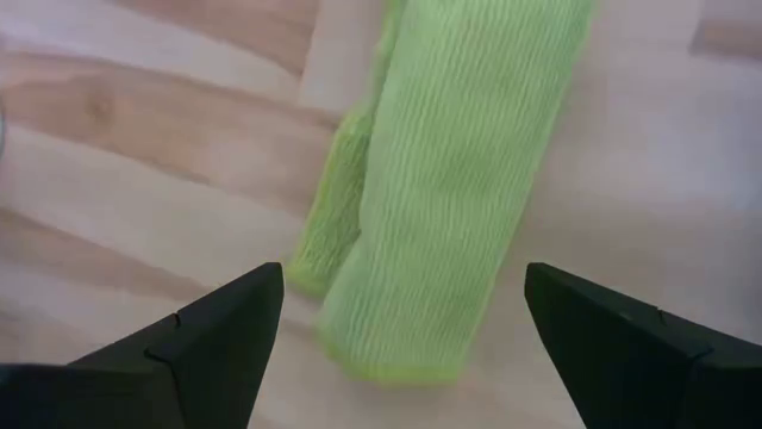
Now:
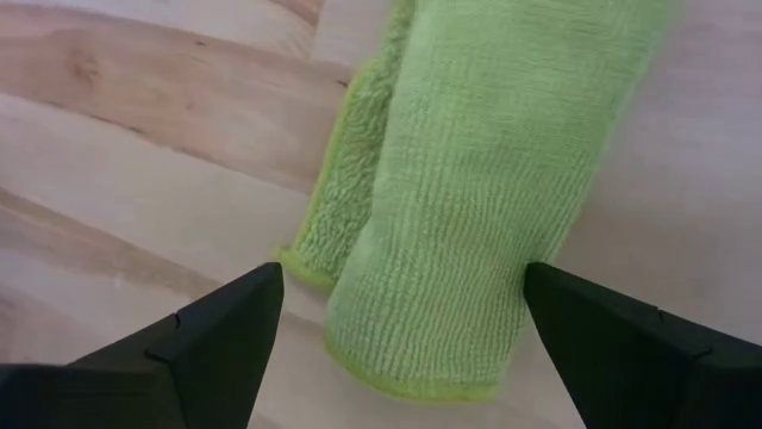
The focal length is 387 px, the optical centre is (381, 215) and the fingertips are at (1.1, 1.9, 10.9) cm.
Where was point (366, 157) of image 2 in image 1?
[352, 185]
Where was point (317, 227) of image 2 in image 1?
[313, 242]
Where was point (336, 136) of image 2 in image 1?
[328, 169]
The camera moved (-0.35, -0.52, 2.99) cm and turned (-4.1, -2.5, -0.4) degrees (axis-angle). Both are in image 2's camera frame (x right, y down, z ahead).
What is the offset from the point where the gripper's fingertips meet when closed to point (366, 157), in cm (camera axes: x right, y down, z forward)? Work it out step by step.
Match in image 1: (352, 185)
Lens distortion: small
Without the rotation = (352, 185) rotated by (4.1, 2.5, 0.4) degrees = (369, 157)
Disparity in x = 369 − 366 = 3 px, too small to triangulate
Depth by eye ≈ 12.6 cm
Right of the camera = (x − centre x) × depth ÷ focal length = (366 − 381) × 12.6 ÷ 387 = -0.5 cm
Down from the camera = (y − centre y) × depth ÷ focal length = (157 − 215) × 12.6 ÷ 387 = -1.9 cm
Offset = (right, down, depth) − fingertips = (-0.5, -1.9, 12.6) − (1.1, 1.9, 10.9) = (-1.6, -3.8, 1.7) cm
Between the fingers? no
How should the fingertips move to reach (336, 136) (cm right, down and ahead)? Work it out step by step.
Match in image 1: (328, 169)
Lens distortion: small
Without the rotation = (328, 169) rotated by (4.1, 2.5, 0.4) degrees = (345, 141)
Disparity in x = 345 − 336 = 9 px, too small to triangulate
Depth by eye ≈ 12.8 cm
Right of the camera = (x − centre x) × depth ÷ focal length = (336 − 381) × 12.8 ÷ 387 = -1.5 cm
Down from the camera = (y − centre y) × depth ÷ focal length = (136 − 215) × 12.8 ÷ 387 = -2.6 cm
Offset = (right, down, depth) − fingertips = (-1.5, -2.6, 12.8) − (1.1, 1.9, 10.9) = (-2.6, -4.5, 1.9) cm
Between the fingers? no
